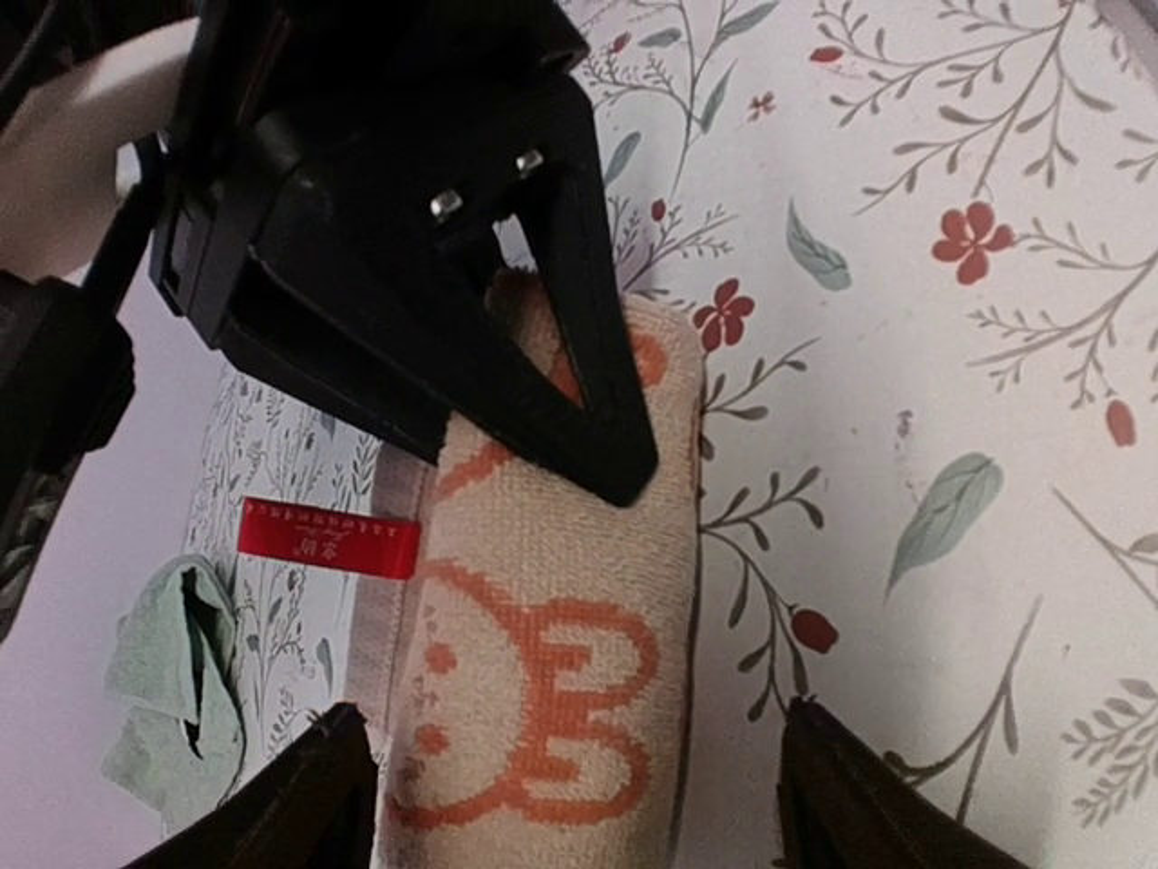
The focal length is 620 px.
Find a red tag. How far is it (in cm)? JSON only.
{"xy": [308, 534], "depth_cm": 14.3}
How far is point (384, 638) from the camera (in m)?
0.155
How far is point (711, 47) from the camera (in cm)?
18.2
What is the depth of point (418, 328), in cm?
8.5
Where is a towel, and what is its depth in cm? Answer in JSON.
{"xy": [536, 728], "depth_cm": 9.0}
